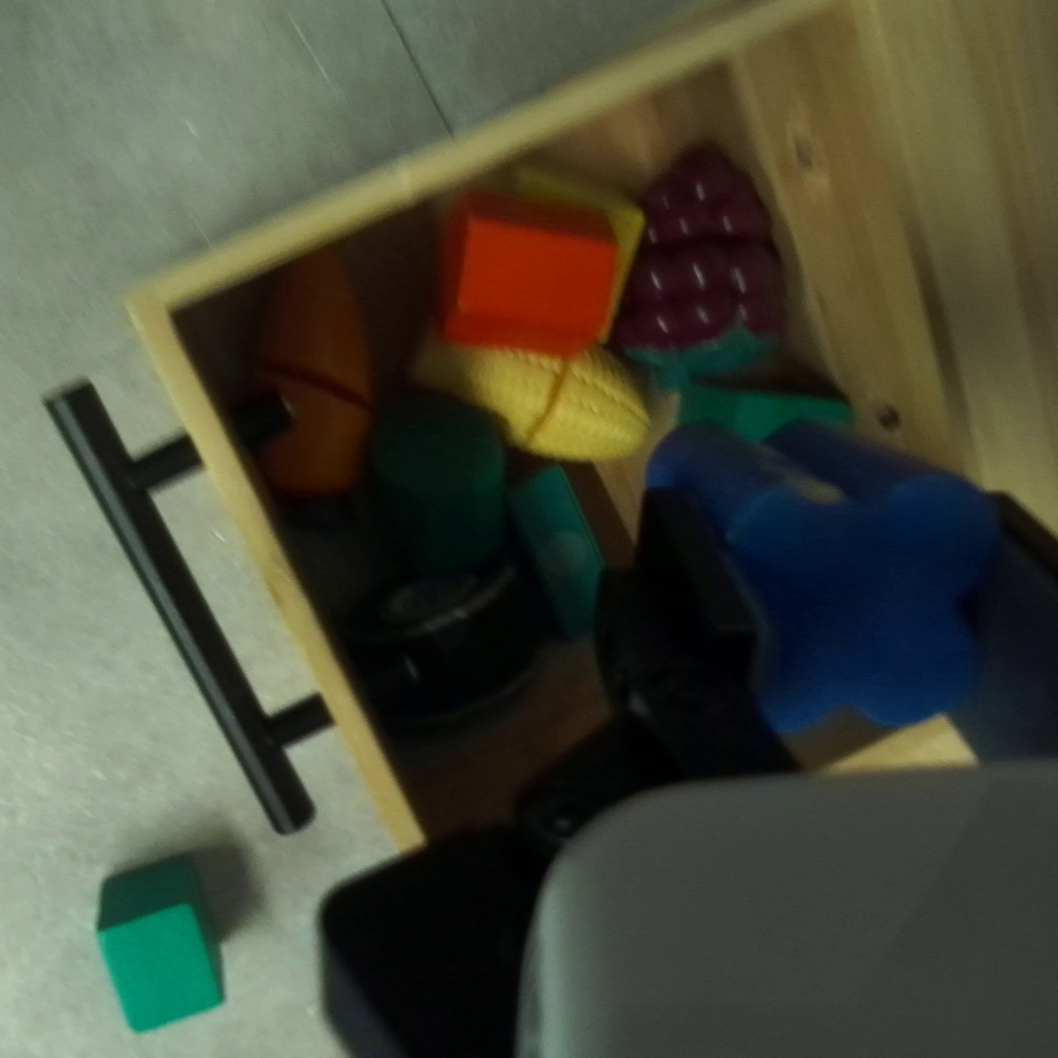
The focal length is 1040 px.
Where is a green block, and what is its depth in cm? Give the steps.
Position in the image: (159, 949)
Edge pixels: (105, 961), (210, 927)
Apparent span = √((210 − 105)² + (961 − 927)²) = 110 px
Real span ≈ 3.4 cm
Depth = focal length × real span ÷ apparent span = 1040 × 3.4 ÷ 110 = 32.1 cm
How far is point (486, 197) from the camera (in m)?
0.270
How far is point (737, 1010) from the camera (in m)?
0.066
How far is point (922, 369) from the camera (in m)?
0.275
